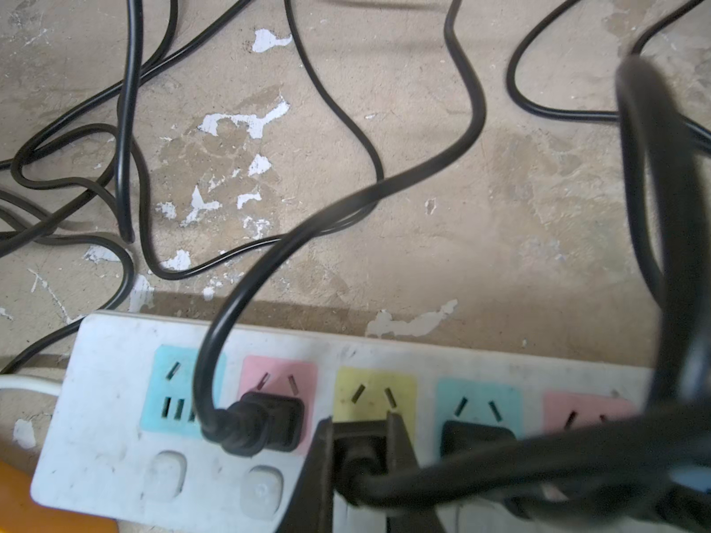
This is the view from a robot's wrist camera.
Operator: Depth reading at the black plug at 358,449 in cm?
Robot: 8.0 centimetres
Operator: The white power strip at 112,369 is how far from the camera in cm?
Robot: 13.5 centimetres
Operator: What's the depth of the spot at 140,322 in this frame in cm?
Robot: 14.0 centimetres
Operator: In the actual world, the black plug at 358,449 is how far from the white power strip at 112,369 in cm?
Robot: 12.5 centimetres
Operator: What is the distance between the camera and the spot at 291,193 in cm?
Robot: 18.6 centimetres
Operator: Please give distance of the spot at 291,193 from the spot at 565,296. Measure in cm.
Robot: 16.3 centimetres
